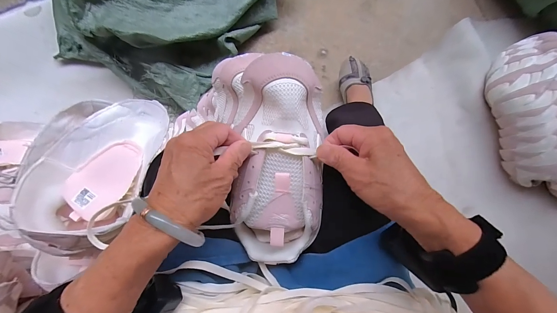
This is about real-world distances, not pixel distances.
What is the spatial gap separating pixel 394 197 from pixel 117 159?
394 mm

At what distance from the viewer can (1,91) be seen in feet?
2.42

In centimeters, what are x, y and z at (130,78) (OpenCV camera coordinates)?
(-40.5, -21.4, 68.4)

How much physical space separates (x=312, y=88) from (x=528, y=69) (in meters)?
0.72

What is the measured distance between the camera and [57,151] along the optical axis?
14.56 inches

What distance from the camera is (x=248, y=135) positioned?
0.937 ft

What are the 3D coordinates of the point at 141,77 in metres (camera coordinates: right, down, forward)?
(-0.379, -0.219, 0.689)

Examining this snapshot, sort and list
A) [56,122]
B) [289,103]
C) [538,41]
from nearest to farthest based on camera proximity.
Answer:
[289,103] < [56,122] < [538,41]

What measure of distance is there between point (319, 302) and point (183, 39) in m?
0.67

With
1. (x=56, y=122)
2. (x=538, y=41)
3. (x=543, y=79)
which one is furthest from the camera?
(x=538, y=41)

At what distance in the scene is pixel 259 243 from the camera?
302 millimetres

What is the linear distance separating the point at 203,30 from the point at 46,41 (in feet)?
1.64

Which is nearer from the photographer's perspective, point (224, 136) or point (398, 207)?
point (398, 207)

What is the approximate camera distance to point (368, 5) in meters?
0.83

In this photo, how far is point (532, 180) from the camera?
25.32 inches

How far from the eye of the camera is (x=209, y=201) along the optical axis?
203mm

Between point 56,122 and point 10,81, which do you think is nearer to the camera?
point 56,122

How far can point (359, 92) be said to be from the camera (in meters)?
0.66

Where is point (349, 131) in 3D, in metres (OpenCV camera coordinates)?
(0.070, -0.025, 0.245)

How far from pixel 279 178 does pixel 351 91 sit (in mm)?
488

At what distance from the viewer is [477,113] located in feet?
2.35

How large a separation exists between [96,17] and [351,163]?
2.349 feet

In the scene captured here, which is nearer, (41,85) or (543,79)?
(543,79)
